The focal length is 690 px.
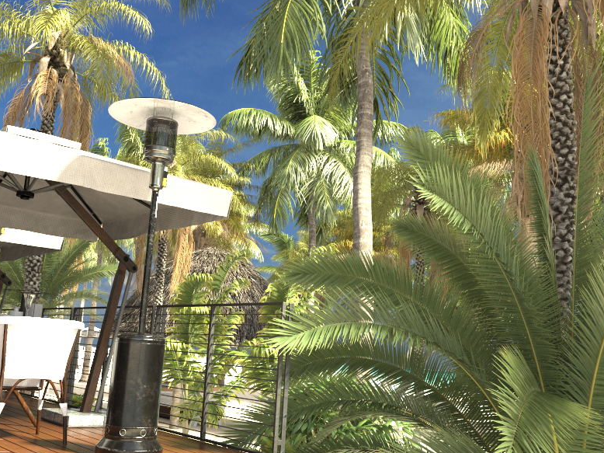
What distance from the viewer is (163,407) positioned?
965 inches

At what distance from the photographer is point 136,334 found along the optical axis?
13.5ft

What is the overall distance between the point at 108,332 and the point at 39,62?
594 inches

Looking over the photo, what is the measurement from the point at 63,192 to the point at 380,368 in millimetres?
3118

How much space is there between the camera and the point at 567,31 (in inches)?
320

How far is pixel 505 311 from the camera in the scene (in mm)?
5533

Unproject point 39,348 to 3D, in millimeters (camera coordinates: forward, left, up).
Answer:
(4329, 1657, -771)

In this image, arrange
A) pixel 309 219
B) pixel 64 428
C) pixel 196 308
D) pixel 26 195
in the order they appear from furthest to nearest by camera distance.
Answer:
pixel 309 219 → pixel 196 308 → pixel 26 195 → pixel 64 428

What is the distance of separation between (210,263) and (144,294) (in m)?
20.1

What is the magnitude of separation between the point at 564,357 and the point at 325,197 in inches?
1046

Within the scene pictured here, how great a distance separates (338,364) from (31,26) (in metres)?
14.6

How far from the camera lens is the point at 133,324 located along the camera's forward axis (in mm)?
22775

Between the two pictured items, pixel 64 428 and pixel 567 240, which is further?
pixel 567 240

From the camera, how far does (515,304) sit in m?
5.56

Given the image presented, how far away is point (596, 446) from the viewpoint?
4942mm

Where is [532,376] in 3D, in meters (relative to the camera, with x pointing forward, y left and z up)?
(4.10, -1.36, -0.88)

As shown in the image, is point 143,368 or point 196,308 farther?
point 196,308

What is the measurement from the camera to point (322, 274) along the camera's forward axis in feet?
19.7

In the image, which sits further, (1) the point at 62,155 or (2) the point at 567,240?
(2) the point at 567,240

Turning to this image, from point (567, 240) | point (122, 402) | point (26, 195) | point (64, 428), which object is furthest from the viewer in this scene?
point (567, 240)

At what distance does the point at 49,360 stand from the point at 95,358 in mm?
1378

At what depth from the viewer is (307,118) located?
28.2 m

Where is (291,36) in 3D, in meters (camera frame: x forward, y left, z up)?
(12.66, 0.19, 3.51)
